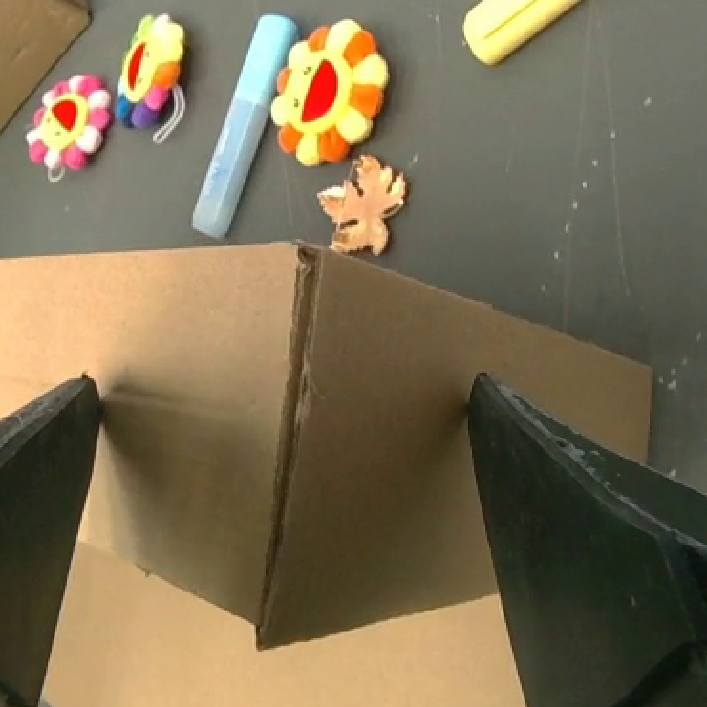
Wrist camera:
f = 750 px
Query: How far must I translate sideways so my jaws align with the flower at (335,75) (millimetres)?
Result: right: 19 millimetres
Query: Depth estimate for the flower at (335,75), please.
A: 342 millimetres
B: 674 millimetres
Result: A
